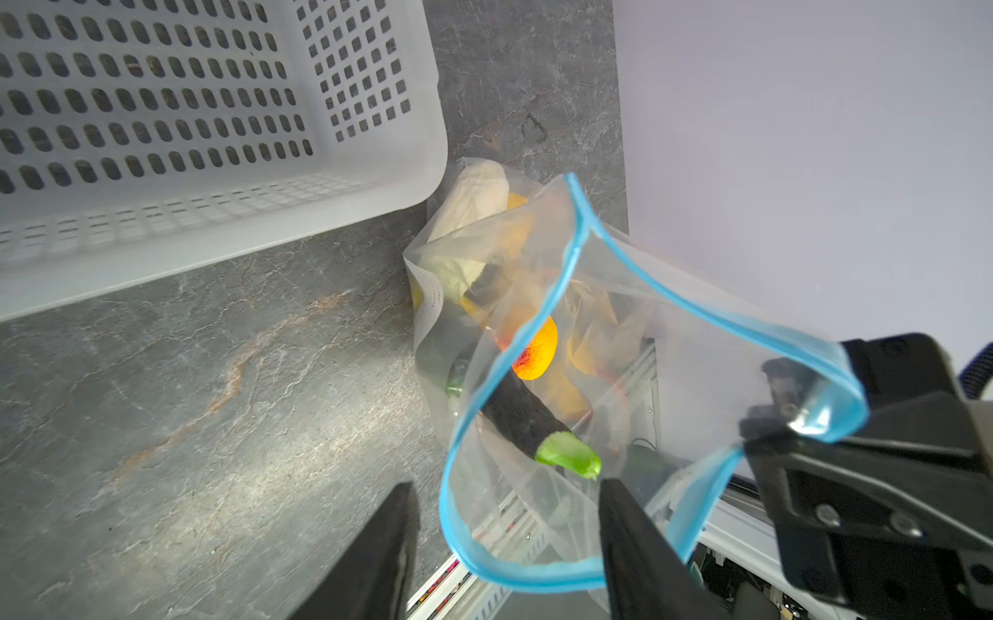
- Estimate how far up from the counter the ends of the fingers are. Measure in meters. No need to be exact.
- 0.23 meters
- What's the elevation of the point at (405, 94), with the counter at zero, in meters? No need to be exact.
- 0.09 meters
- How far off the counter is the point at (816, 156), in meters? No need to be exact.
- 0.24 meters
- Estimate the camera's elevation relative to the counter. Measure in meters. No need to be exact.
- 0.30 meters
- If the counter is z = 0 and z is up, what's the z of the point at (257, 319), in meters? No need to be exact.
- 0.00 meters
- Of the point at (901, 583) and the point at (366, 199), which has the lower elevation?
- the point at (366, 199)
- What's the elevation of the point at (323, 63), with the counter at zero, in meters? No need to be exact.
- 0.03 meters
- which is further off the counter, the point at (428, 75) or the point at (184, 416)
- the point at (428, 75)
